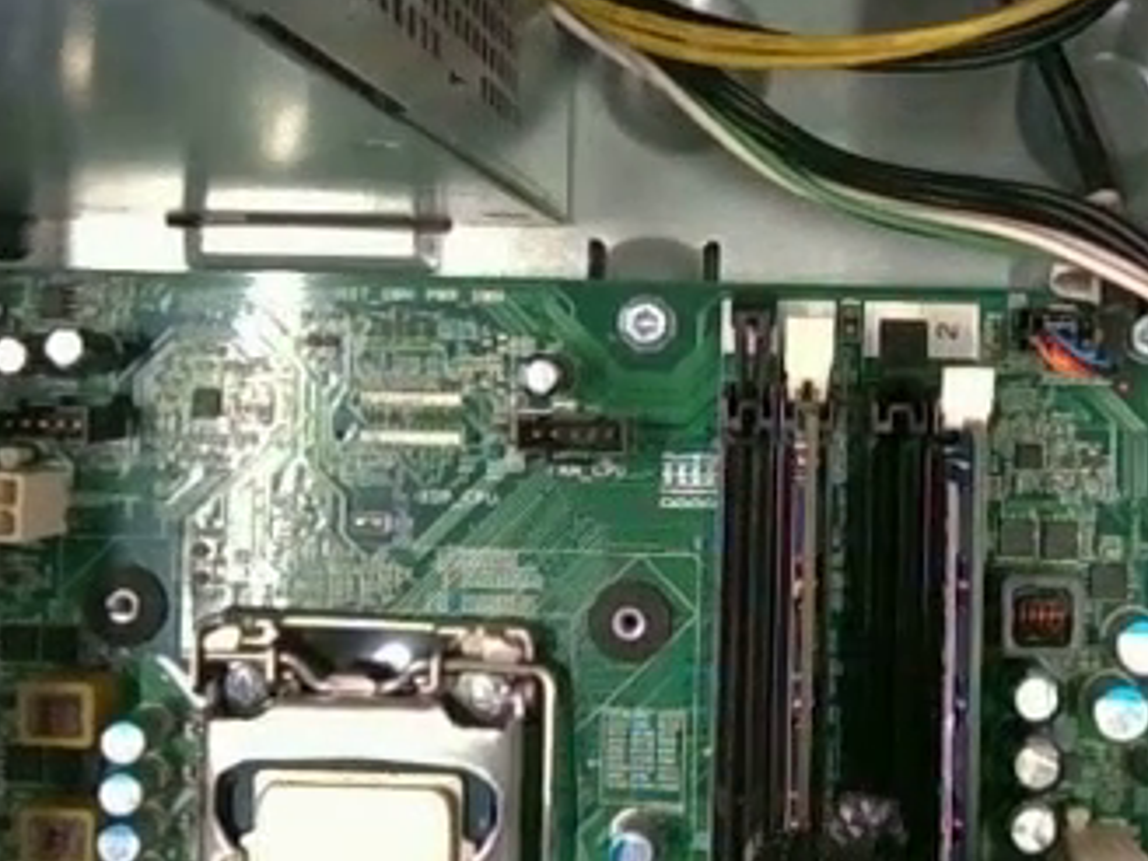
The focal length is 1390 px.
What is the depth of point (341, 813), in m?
0.20
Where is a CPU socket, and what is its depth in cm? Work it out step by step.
Position in the image: (379, 750)
Edges: (202, 842), (552, 847)
Size in pixels = √((552 − 202)² + (847 − 842)²) = 350 px
Physical size ≈ 5.0 cm
Depth = focal length × physical size / size in pixels = 1390 × 5.0 / 350 = 19.9 cm
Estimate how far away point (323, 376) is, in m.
0.20
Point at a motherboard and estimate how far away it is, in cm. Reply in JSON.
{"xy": [162, 680], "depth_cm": 20.3}
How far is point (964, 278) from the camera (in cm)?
20.4
